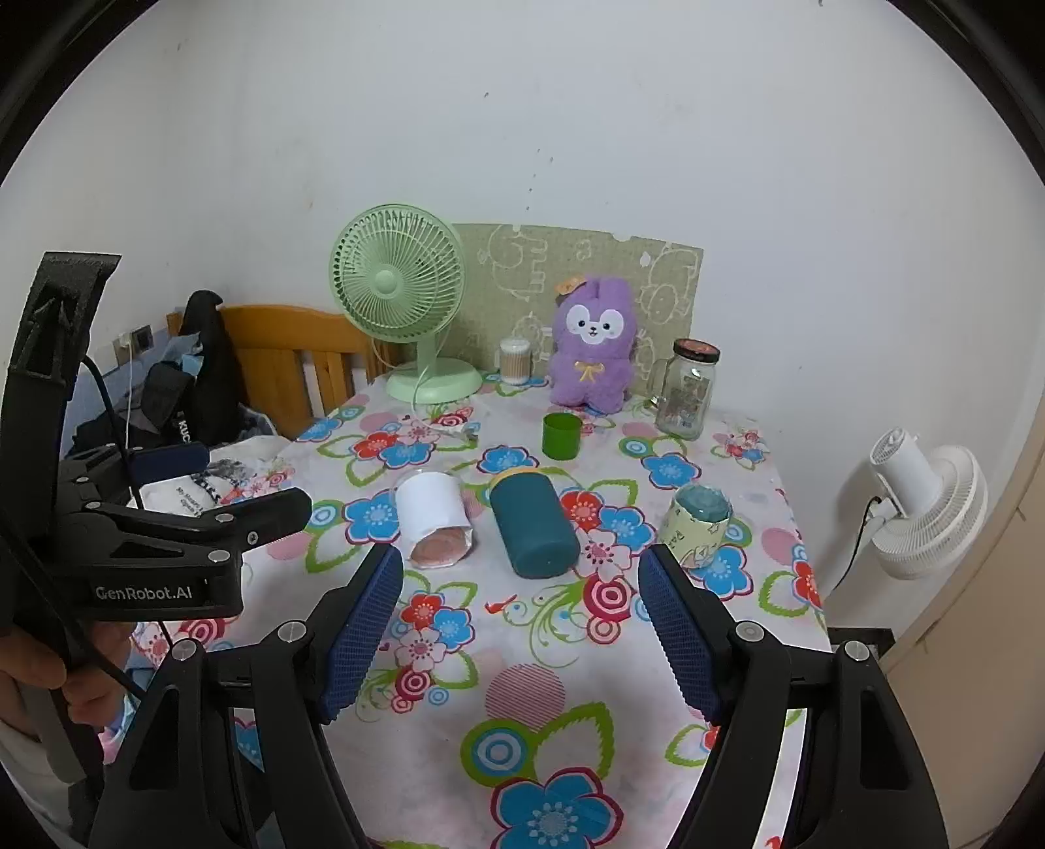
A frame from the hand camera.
If the aim is to nudge the green fan so it ends up further from the purple plush, should the gripper contact the green fan on its left or right side from the camera's perspective?
a. left
b. right
Answer: b.
Which of the purple plush or the green fan would come nearer the other if slid leftward in the camera's view?
a. the green fan
b. the purple plush
Answer: b.
